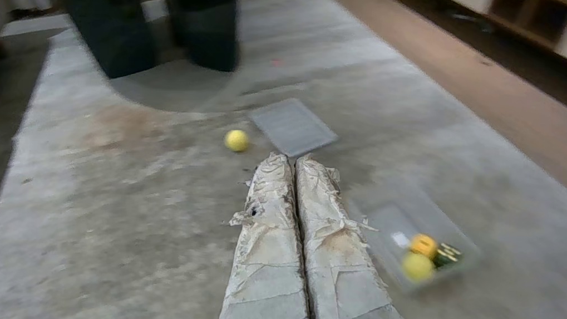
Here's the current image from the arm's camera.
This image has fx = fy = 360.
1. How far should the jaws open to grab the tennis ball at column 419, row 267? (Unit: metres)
The tennis ball at column 419, row 267 is roughly 0.062m across.
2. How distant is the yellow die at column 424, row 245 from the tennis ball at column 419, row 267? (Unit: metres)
distance from the tennis ball at column 419, row 267 to the yellow die at column 424, row 245 is roughly 0.064m
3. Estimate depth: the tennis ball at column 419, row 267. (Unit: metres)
The tennis ball at column 419, row 267 sits 0.746m from the camera.
